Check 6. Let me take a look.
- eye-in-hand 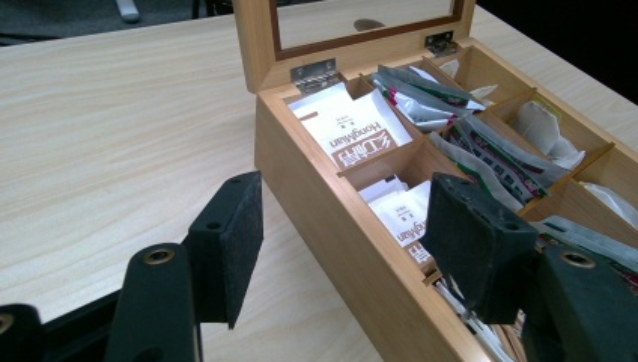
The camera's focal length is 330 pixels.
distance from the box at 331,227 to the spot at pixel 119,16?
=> ~170.0 centimetres
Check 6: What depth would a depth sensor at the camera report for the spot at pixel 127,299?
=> I'd say 5.5 centimetres.
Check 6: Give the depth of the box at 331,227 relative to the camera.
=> Somewhere near 18.9 centimetres.
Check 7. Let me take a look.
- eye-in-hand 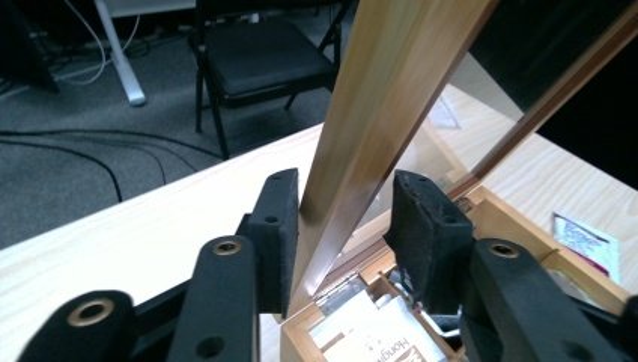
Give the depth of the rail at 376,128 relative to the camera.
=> About 7.3 centimetres.
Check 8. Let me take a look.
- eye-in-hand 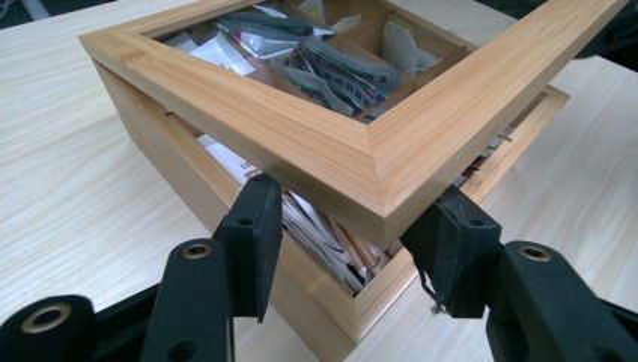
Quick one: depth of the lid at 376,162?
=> 8.4 centimetres or so.
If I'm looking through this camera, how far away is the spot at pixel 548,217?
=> It's about 25.1 centimetres away.
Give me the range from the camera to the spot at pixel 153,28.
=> Around 21.7 centimetres.
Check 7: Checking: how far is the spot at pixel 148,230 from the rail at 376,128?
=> 32.3 centimetres
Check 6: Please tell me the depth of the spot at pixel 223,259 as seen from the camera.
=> It's about 7.0 centimetres away.
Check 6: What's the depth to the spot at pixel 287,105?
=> It's roughly 21.6 centimetres from the lens.
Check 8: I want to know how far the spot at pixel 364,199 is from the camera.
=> Roughly 7.6 centimetres.
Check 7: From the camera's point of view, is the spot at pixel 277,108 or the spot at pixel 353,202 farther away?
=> I'd go with the spot at pixel 277,108.
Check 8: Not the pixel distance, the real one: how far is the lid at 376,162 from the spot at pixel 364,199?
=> Roughly 1.3 centimetres in a straight line.
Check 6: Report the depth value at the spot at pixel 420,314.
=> I'd say 14.5 centimetres.
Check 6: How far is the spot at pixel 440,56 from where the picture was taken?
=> The depth is 28.4 centimetres.
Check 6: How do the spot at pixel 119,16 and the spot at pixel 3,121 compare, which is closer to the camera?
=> The spot at pixel 3,121 is in front.
